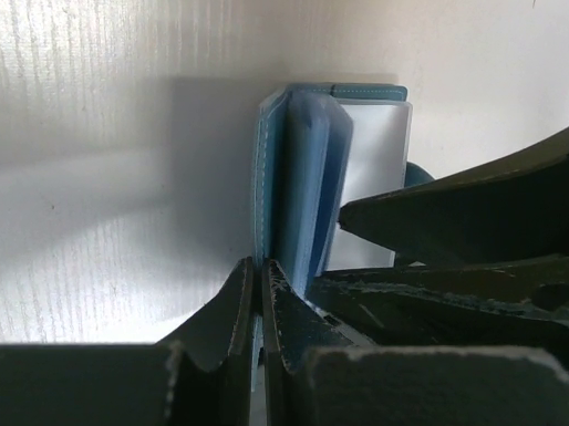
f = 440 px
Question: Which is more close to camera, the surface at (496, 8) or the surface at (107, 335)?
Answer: The surface at (107, 335), I think.

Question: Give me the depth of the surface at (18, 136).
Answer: 4.9 inches.

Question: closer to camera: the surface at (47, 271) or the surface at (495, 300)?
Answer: Going with the surface at (495, 300).

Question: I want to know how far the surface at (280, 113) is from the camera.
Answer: Somewhere near 5.2 inches.

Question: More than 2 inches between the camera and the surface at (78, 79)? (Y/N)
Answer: Y

